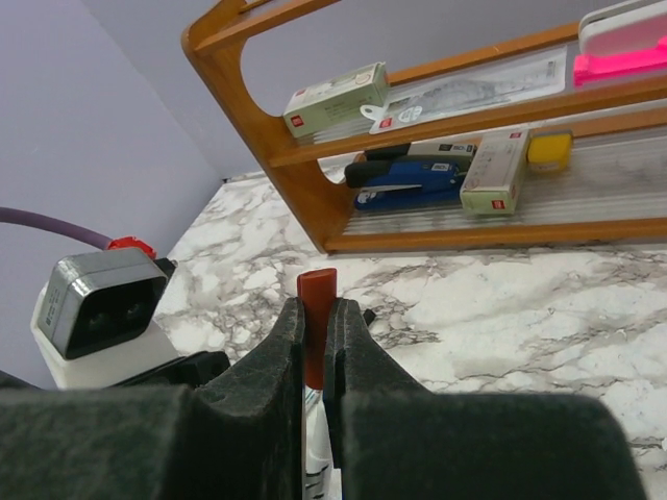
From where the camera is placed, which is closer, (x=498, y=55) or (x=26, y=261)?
(x=498, y=55)

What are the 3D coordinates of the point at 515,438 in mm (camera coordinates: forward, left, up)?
(32, -13, -13)

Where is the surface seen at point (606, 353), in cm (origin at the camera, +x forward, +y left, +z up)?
(34.9, -21.6, -8.2)

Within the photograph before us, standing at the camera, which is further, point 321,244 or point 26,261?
point 26,261

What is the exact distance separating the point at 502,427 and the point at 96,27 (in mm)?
936

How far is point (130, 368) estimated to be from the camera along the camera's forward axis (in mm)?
208

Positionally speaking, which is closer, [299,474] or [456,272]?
[299,474]

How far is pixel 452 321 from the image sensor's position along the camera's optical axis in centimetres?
43.9

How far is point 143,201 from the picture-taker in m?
0.829

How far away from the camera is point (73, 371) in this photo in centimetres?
19.1

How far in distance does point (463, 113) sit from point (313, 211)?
9.31 inches

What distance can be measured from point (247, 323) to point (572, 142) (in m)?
0.456

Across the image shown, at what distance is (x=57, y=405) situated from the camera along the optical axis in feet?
0.111

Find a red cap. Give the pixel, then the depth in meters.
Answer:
[317, 281], 0.139 meters

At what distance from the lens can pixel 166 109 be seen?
34.64 inches

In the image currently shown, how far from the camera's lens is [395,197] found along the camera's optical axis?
0.588 metres

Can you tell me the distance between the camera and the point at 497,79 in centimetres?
40.6

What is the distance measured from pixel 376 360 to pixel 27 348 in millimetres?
744
